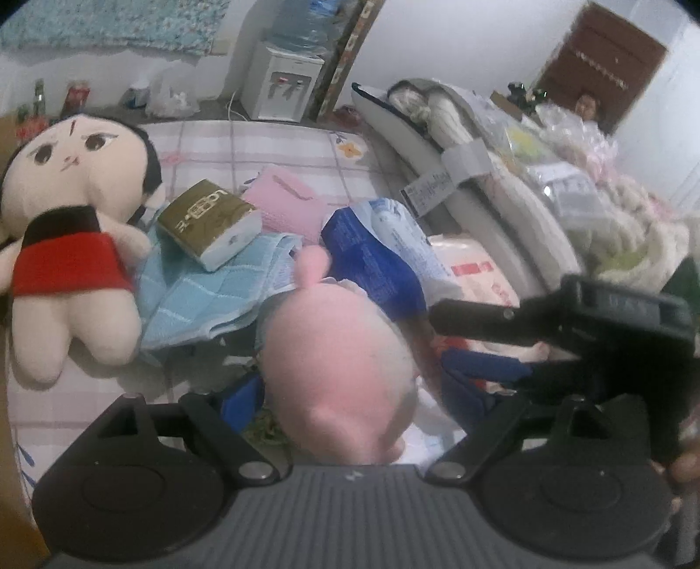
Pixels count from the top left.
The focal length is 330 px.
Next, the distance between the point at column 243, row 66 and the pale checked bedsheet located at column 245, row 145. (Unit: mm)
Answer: 1354
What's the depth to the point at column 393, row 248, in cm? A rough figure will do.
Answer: 27
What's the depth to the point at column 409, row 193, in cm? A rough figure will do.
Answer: 44
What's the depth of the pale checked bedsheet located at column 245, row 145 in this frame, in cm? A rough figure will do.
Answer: 38
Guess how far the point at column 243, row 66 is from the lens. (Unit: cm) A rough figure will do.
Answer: 125
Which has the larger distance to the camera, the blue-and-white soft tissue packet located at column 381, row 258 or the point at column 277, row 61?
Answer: point at column 277, row 61
